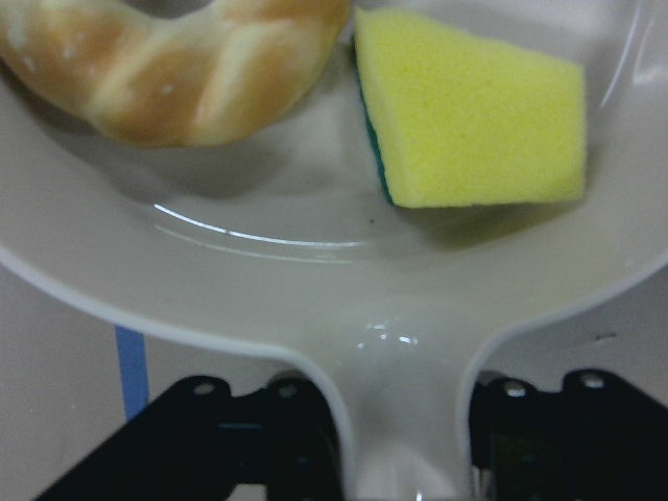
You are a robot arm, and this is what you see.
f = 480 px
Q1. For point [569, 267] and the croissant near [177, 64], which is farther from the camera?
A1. Point [569, 267].

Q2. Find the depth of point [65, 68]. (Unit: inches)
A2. About 5.4in.

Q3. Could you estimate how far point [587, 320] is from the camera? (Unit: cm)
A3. About 18.9cm.

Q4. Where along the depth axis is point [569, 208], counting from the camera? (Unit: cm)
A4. About 17.2cm.

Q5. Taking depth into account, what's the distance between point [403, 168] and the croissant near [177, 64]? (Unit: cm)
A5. About 7.2cm.

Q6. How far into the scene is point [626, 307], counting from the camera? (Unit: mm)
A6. About 192mm.

